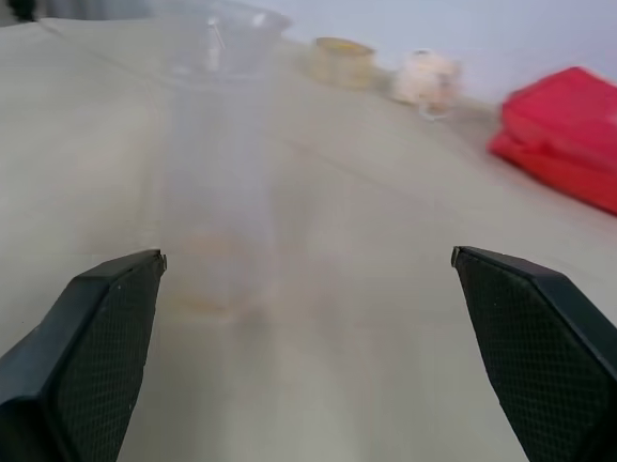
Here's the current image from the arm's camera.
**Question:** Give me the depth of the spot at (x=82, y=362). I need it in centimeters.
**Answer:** 6 cm

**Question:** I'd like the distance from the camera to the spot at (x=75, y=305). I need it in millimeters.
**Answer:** 66 mm

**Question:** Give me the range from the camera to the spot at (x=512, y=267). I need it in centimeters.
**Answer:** 8 cm

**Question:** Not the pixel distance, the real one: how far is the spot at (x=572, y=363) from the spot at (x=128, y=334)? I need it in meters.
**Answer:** 0.07 m

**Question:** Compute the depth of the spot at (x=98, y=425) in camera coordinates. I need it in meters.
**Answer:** 0.06 m

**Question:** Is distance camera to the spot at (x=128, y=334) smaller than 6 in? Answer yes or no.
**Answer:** Yes

